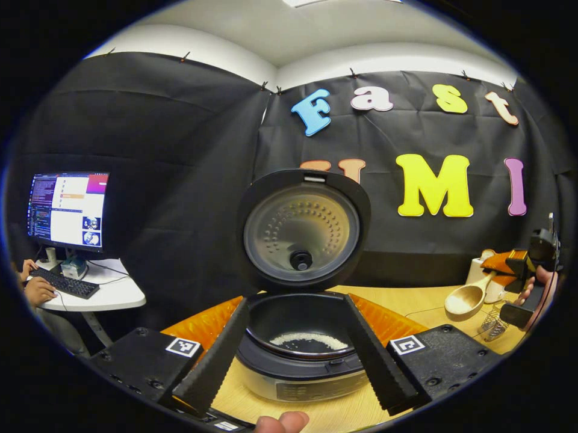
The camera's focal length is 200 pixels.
Operator: What distance separates the cooker at 302,348 from the camera? I need it in mm. Leave out the unit.
Robot: 262
Operator: What distance separates the spot at pixel 264,82 from the camera? I need it in mm. Leave out the unit.
Robot: 994
Operator: What distance separates the spot at pixel 166,156 from the camera? I need it in mm. Leave out the unit.
Robot: 698
